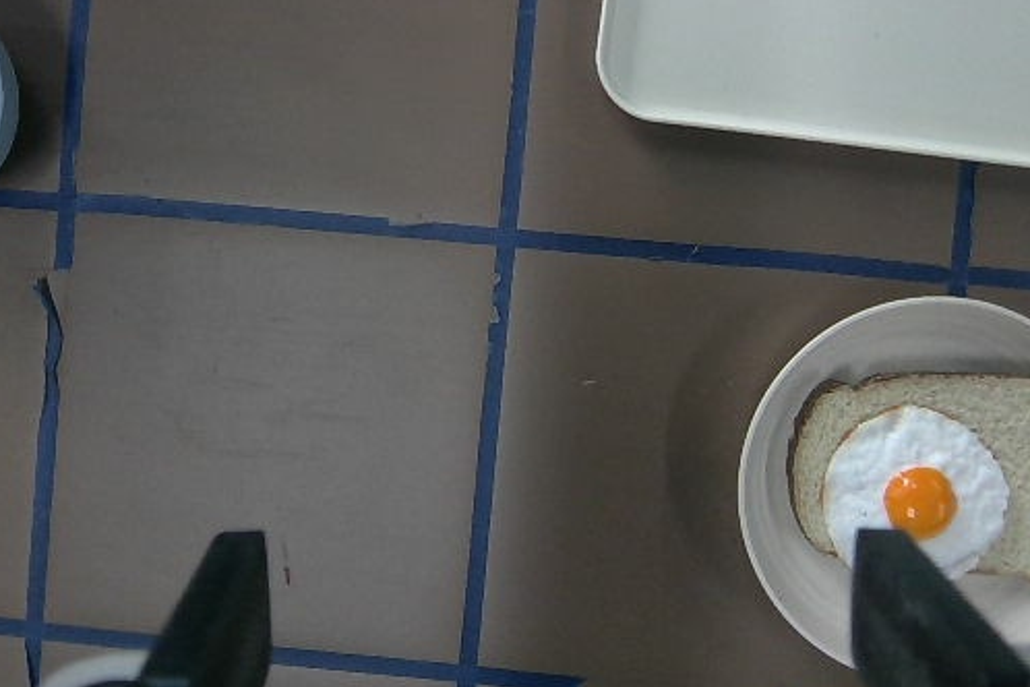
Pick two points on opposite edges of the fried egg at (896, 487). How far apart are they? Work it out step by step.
Physical span ≈ 8.9 cm
Opposite edges: (826, 480), (1007, 499)
Span in the image = √((1007 − 826)² + (499 − 480)²) = 182 px
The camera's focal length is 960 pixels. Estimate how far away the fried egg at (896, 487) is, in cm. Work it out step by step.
Distance = focal length × physical span / span in the image = 960 × 8.9 / 182 = 46.9 cm
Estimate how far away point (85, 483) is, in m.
0.525
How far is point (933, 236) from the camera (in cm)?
50.8
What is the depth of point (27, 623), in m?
0.527
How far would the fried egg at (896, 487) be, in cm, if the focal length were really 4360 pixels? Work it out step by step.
Distance = focal length × physical span / span in the image = 4360 × 8.9 / 182 = 213.2 cm
